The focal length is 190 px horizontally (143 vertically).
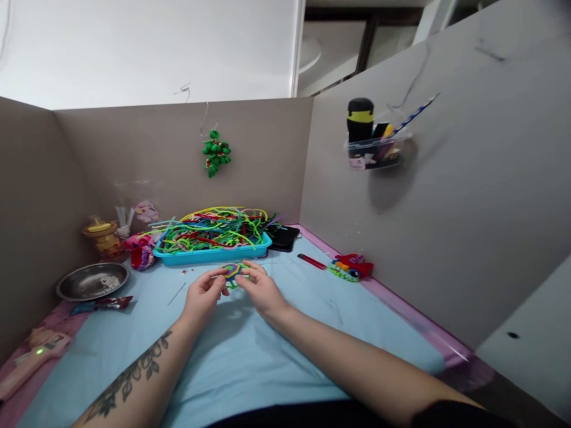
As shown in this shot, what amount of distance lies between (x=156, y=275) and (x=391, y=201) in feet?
2.080

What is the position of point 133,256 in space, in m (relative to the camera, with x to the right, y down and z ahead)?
(-0.461, 0.179, 0.471)

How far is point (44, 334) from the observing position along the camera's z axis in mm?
232

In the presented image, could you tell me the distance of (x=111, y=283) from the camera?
0.391m

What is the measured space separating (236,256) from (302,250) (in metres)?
0.234

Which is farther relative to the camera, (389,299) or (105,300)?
(389,299)

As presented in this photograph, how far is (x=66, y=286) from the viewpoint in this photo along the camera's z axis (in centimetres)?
32.2

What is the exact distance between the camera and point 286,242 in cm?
68.8

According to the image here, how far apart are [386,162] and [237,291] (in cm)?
47.6

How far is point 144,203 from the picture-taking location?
55.4cm

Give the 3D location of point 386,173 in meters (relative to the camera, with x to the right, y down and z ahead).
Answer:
(0.197, -0.114, 0.476)

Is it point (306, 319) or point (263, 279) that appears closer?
point (306, 319)

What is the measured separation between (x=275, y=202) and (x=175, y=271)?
700 mm

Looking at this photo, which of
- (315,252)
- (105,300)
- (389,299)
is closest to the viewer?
(105,300)

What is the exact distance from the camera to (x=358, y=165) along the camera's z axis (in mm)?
424

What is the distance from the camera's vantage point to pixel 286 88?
1.828m

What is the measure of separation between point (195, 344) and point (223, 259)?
28.2 centimetres

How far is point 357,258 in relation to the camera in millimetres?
578

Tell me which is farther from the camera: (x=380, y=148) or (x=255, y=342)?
(x=380, y=148)

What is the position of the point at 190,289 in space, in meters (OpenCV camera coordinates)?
(-0.174, 0.192, 0.317)

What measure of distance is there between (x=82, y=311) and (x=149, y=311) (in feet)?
0.519

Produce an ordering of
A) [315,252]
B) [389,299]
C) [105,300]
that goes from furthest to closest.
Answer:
[315,252] > [389,299] > [105,300]

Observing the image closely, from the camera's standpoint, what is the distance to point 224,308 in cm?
39.0
